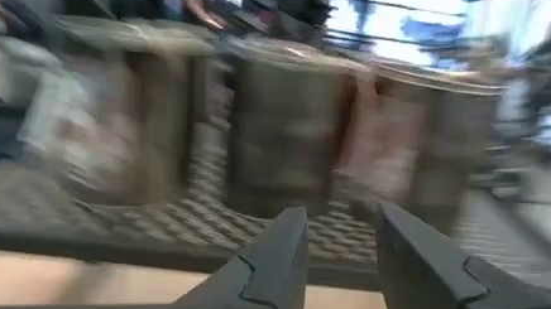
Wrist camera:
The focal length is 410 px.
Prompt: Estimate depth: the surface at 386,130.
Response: 22.6 centimeters

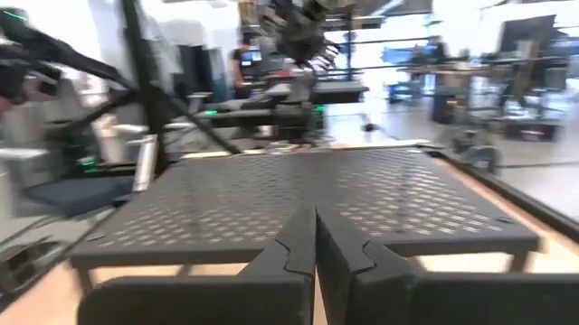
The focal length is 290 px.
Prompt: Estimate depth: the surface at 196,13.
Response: 438.8 centimeters

